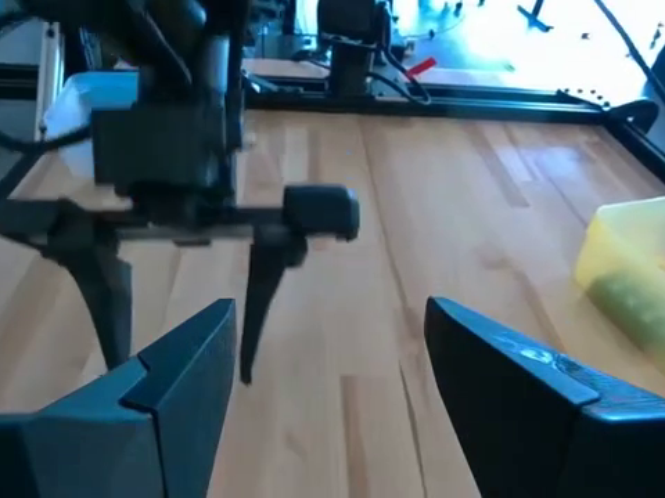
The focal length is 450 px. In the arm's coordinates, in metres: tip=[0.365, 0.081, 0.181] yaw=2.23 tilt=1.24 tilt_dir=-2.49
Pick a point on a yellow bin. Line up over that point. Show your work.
Yellow bin: at (651, 240)
Where the gripper would land: below the image
Gap right in the image ≈ 0.315 m
Gap up in the image ≈ 0.244 m
Image right, in the arm's axes = (cos(yaw), sin(yaw)) = (cos(2.23), sin(2.23)) = (-0.612, 0.790)
Image up, in the arm's axes = (-sin(yaw), cos(yaw)) = (-0.790, -0.612)
Move = gap right * image right + gap up * image up = 0.315 * (-0.612, 0.790) + 0.244 * (-0.790, -0.612) = (-0.386, 0.100) m
Target = tip + move = (0.365, 0.081) + (-0.386, 0.100) = (-0.021, 0.181) m
Distance to move = sqrt((-0.386)^2 + 0.100^2) = 0.399 m
Already lined up (within 0.02 m)? 0.399 >= 0.02, so no
